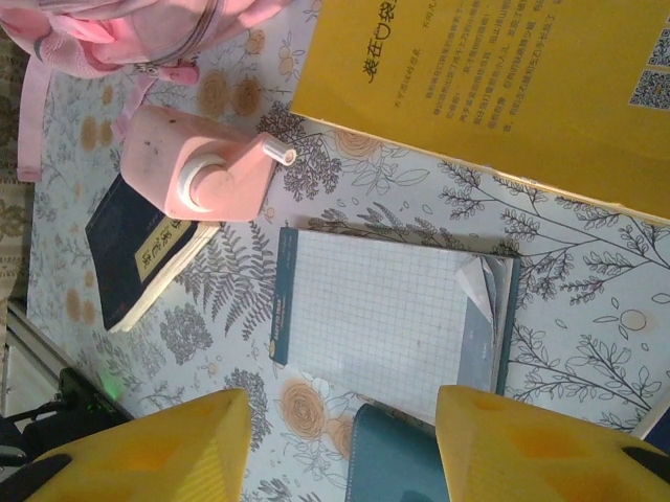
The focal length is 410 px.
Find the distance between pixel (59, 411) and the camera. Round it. ~46 cm
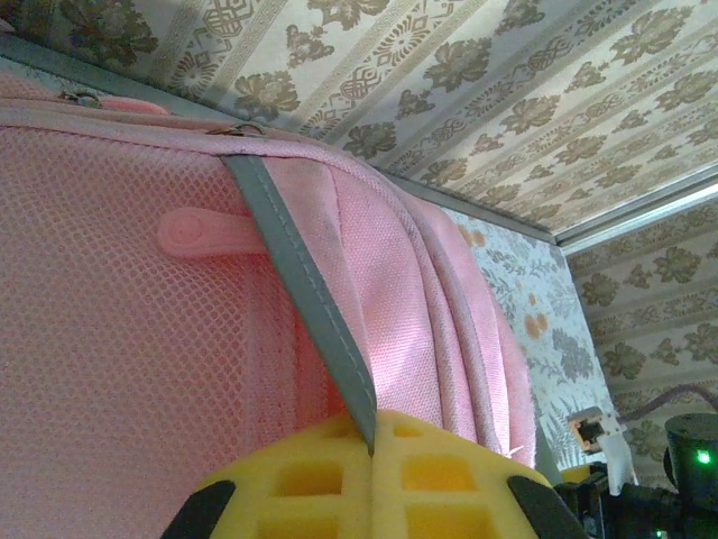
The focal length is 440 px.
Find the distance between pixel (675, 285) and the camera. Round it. ~76 cm
